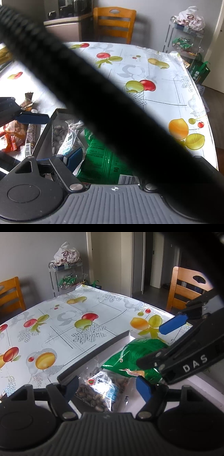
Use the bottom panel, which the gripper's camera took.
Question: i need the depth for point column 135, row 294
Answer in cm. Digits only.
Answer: 247.9

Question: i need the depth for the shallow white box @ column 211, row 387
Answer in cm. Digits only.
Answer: 18.5

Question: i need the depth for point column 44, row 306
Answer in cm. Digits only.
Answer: 49.9

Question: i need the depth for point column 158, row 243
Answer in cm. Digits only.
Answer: 224.1

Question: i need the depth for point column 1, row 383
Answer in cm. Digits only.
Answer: 21.6

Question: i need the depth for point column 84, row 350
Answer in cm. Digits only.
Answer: 30.3

